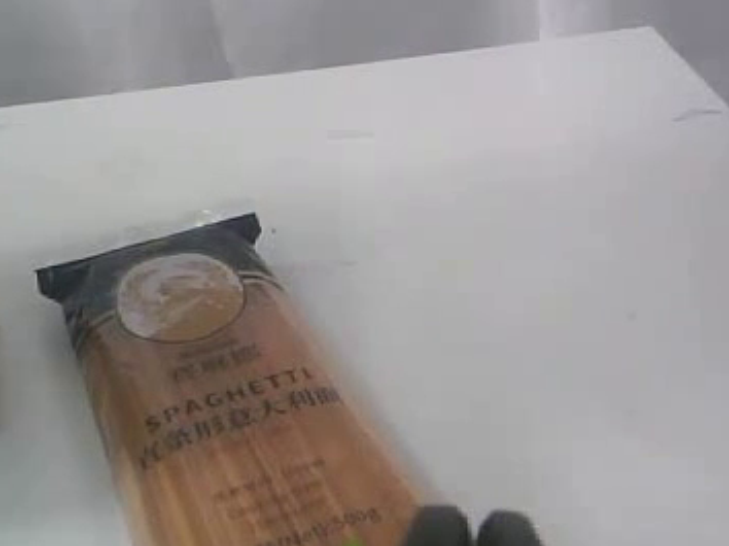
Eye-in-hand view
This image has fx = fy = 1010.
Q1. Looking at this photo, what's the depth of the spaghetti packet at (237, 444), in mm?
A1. 349

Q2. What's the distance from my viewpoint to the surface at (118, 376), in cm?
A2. 39.6

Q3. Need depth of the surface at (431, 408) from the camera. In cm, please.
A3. 39.5

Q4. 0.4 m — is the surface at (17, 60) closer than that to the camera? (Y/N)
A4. N.

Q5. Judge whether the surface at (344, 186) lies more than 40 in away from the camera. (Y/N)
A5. N.

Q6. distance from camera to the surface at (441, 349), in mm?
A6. 428

